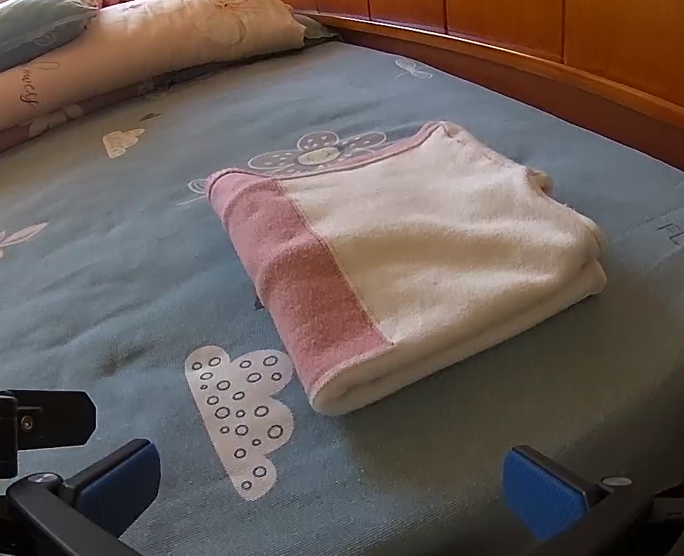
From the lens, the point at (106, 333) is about 0.393 m away.
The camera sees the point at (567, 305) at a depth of 0.319 m.
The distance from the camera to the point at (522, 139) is 0.561 m.
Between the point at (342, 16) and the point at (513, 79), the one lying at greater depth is the point at (342, 16).
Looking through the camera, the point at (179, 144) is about 0.700 m away.
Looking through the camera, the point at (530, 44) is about 0.639 m away.
